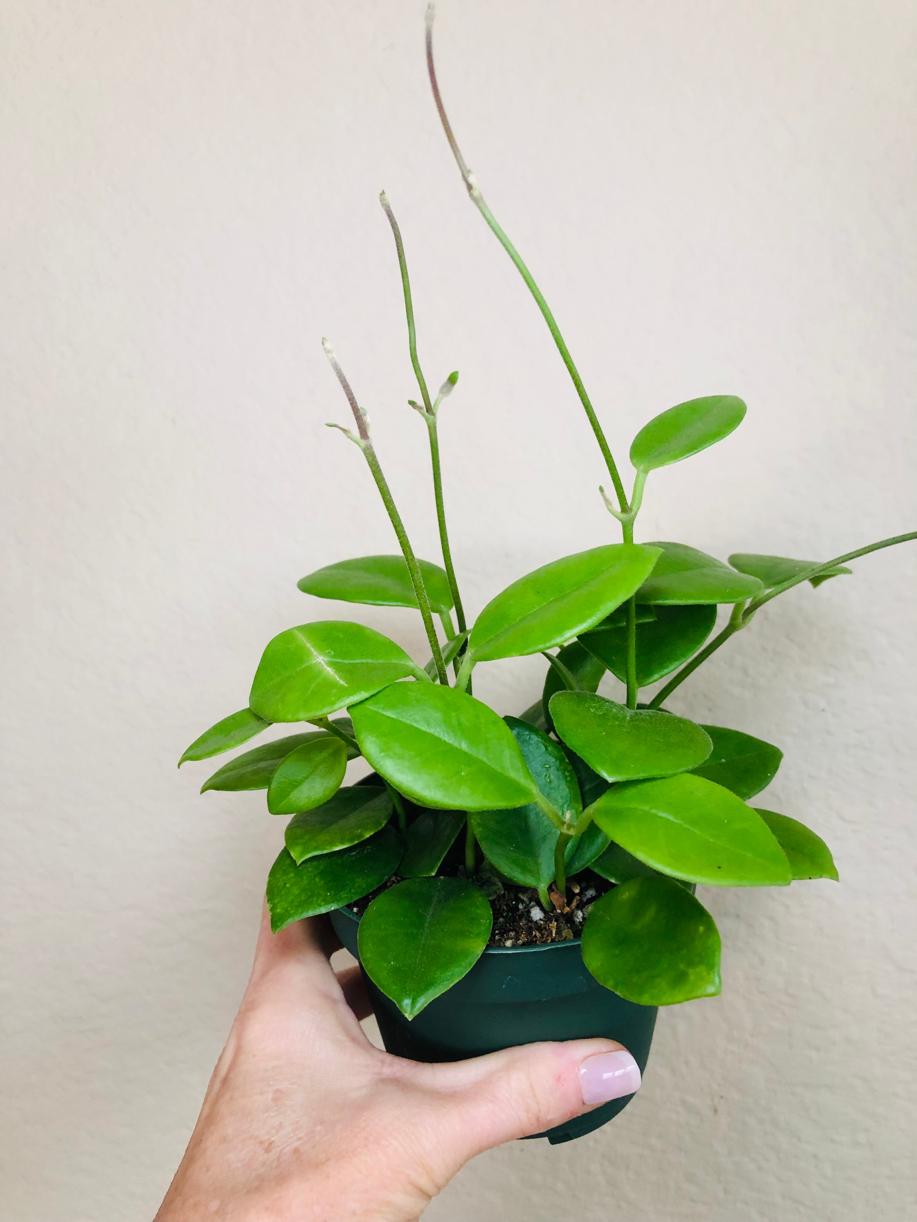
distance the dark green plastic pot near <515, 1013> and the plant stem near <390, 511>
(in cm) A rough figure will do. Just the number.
16
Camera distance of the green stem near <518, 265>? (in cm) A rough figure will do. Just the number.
31
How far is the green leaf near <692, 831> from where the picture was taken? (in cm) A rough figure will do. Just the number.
31
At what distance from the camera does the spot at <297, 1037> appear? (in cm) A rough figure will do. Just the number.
41
